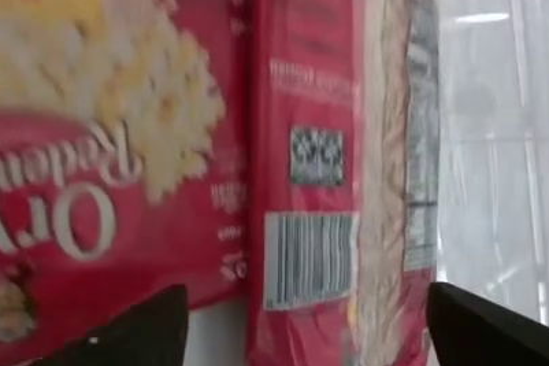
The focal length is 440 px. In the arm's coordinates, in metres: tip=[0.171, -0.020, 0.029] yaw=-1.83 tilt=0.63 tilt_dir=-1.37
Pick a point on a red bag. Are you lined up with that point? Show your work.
Red bag: at (29, 181)
Where the gripper would land if lowered straight down: (291, 293)
Gap right in the picture ≈ -0.058 m
Gap up in the picture ≈ 0.029 m
Picture right, in the arm's axes = (cos(yaw), sin(yaw)) = (cos(-1.83), sin(-1.83)) = (-0.256, -0.967)
Picture up, in the arm's axes = (-sin(yaw), cos(yaw)) = (0.967, -0.256)
Move = gap right × picture right + gap up × picture up = -0.058 × (-0.256, -0.967) + 0.029 × (0.967, -0.256) = (0.043, 0.049) m
New position = tip + move = (0.171, -0.020) + (0.043, 0.049) = (0.214, 0.029) m
Distance to move = √(0.043² + 0.049²) = 0.065 m
Lined up (within 0.02 m)? 0.065 ≥ 0.02, so no
